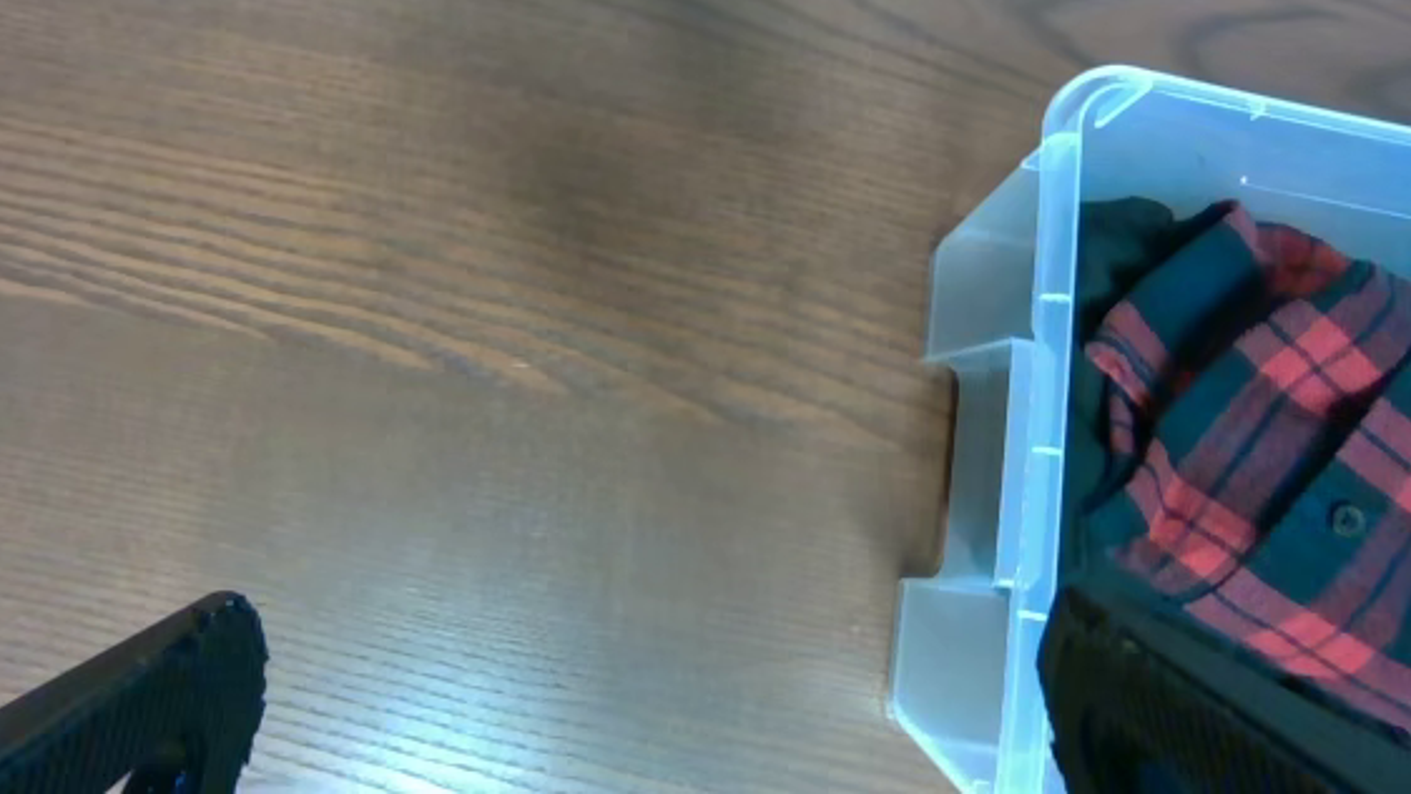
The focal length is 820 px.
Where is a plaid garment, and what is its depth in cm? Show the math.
Location: (1261, 358)
Endpoints: (1257, 224), (1257, 657)
Apparent span = 657 - 224 = 433 px
Actual span ≈ 17.0 cm
Distance = focal length × actual span / apparent span = 820 × 17.0 / 433 = 32.2 cm
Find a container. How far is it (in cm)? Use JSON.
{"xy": [1156, 136], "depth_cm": 30.3}
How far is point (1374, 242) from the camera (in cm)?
33.9
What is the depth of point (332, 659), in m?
0.347
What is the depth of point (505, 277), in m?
0.382
